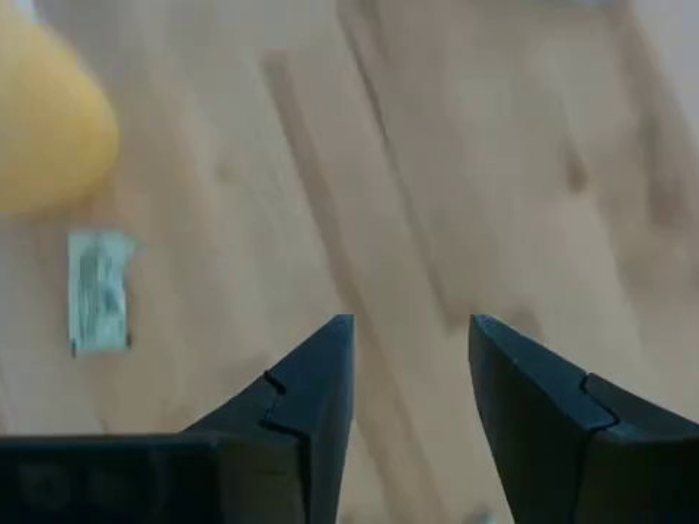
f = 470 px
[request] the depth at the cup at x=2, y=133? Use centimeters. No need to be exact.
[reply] 15 centimeters
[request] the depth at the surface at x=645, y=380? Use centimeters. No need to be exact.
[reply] 22 centimeters
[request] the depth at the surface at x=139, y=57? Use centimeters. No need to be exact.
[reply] 23 centimeters
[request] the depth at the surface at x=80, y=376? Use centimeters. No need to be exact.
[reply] 24 centimeters
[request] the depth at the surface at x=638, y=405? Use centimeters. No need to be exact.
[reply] 6 centimeters
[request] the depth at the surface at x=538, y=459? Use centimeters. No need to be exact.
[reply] 7 centimeters
